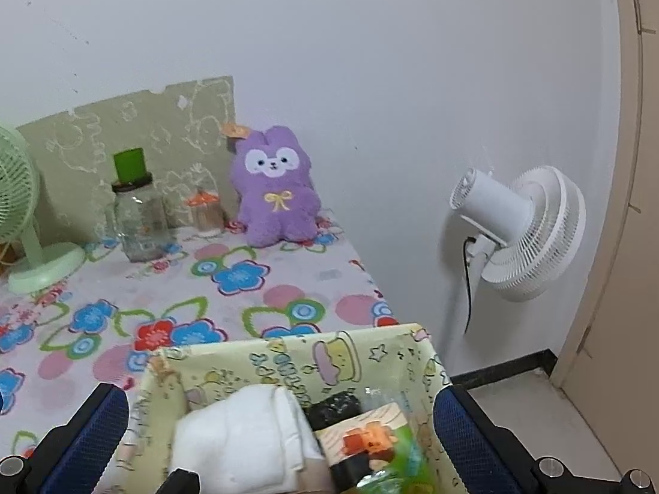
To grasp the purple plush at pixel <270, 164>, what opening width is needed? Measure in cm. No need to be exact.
12 centimetres
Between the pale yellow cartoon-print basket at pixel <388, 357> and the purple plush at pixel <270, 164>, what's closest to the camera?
The pale yellow cartoon-print basket
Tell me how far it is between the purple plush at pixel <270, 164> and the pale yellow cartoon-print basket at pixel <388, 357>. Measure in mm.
431 millimetres
